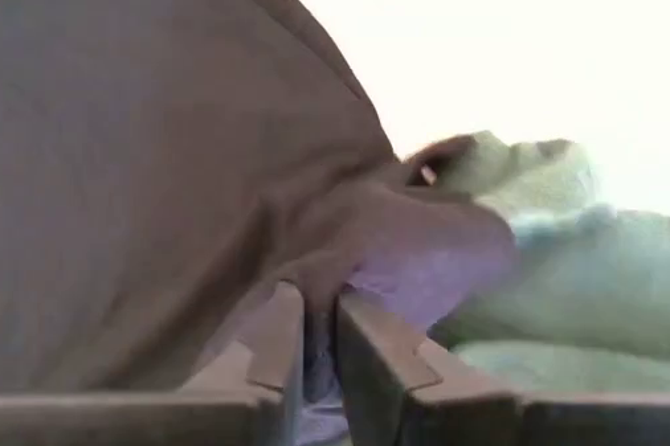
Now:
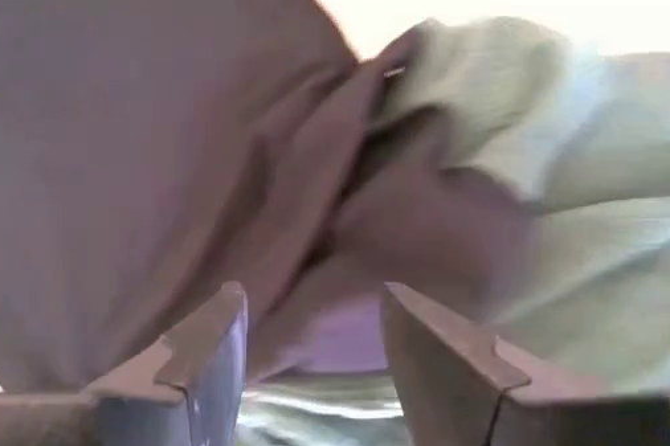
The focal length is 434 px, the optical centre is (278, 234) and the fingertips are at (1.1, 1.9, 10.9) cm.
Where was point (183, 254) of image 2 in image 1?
[152, 311]
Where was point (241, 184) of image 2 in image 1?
[234, 251]
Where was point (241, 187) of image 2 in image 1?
[233, 254]
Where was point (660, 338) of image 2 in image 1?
out of view
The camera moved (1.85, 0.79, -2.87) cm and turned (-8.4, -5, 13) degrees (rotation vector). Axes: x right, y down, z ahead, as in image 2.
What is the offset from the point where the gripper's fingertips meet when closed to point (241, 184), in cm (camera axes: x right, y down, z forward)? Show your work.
Match in image 1: (234, 251)
Lens distortion: small
Corrected for the turn = (234, 251) rotated by (8.4, 5, -13) degrees = (269, 193)
Disparity in x = 269 - 241 = 28 px
Pixels from centre = 269 - 278 = -9 px
Depth = (focal length * move right - pixels from centre * move ahead) / disparity = (434 * 1.85 - (-9) * (-2.87)) / 28 = (802.9 - 25.83) / 28 = 777.07 / 28 = 27.8 cm
Right of the camera = (x - centre x) * depth / focal length = (241 - 278) * 27.8 / 434 = -2.4 cm
Down from the camera = (y - centre y) * depth / focal length = (184 - 234) * 27.8 / 434 = -3.2 cm
From the fingertips = (right, down, depth) - fingertips = (-2.4, -3.2, 27.8) - (1.1, 1.9, 10.9) = (-3.5, -5.1, 16.9) cm
If I closed now, would that point be between the fingertips? no
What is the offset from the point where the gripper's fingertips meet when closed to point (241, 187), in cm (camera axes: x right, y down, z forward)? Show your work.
Match in image 1: (233, 254)
Lens distortion: small
Corrected for the turn = (233, 254) rotated by (8.4, 5, -13) degrees = (269, 196)
Disparity in x = 269 - 241 = 28 px
Pixels from centre = 269 - 278 = -9 px
Depth = (focal length * move right - pixels from centre * move ahead) / disparity = (434 * 1.85 - (-9) * (-2.87)) / 28 = (802.9 - 25.83) / 28 = 777.07 / 28 = 27.8 cm
Right of the camera = (x - centre x) * depth / focal length = (241 - 278) * 27.8 / 434 = -2.4 cm
Down from the camera = (y - centre y) * depth / focal length = (187 - 234) * 27.8 / 434 = -3.0 cm
From the fingertips = (right, down, depth) - fingertips = (-2.4, -3.0, 27.8) - (1.1, 1.9, 10.9) = (-3.5, -4.9, 16.9) cm
If I closed now, would that point be between the fingertips? no
